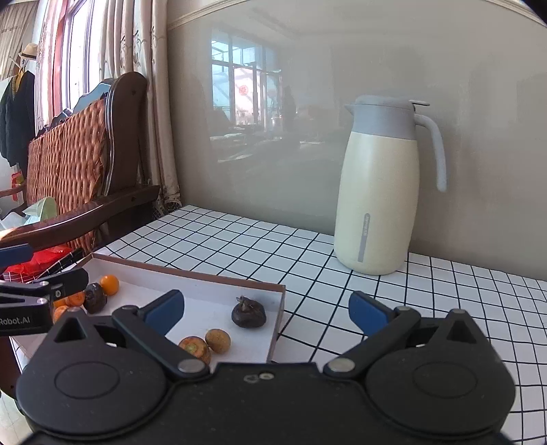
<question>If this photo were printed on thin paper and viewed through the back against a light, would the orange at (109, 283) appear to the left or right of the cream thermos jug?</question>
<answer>Right</answer>
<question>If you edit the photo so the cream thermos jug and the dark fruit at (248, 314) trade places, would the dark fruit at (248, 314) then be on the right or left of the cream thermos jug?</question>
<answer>Right</answer>
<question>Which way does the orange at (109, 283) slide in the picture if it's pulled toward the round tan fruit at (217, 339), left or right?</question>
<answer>Right</answer>
